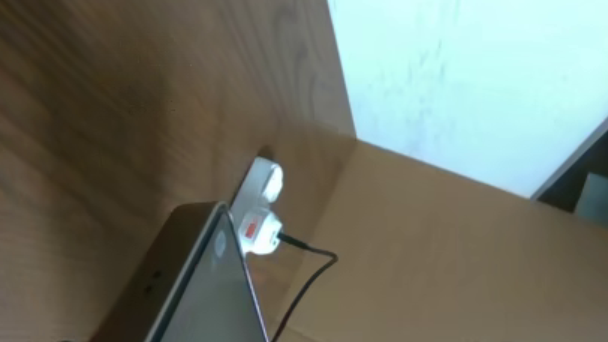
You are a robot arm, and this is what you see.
Q1. In terms of distance to the camera, which is greater: the spot at pixel (466, 188) or the spot at pixel (134, 18)?
A1. The spot at pixel (466, 188).

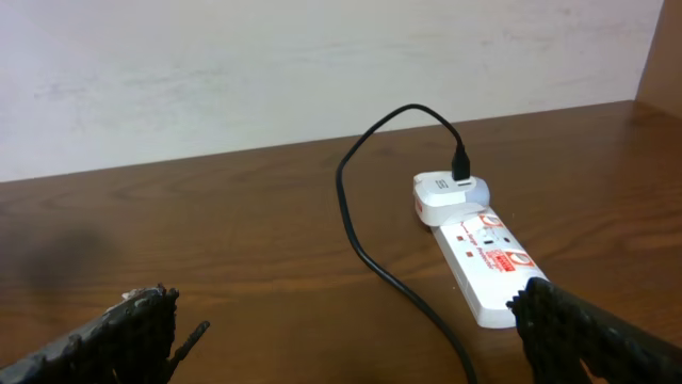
Q2. In terms of distance to the camera, which is greater: the spot at pixel (478, 166) or the spot at pixel (23, 186)?
A2. The spot at pixel (23, 186).

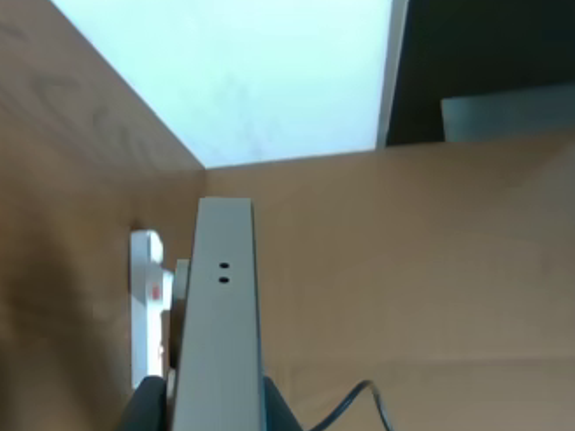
Q3. In terms of distance to the camera, which is greater: the spot at pixel (235, 207) or the spot at pixel (400, 70)?
A3. The spot at pixel (400, 70).

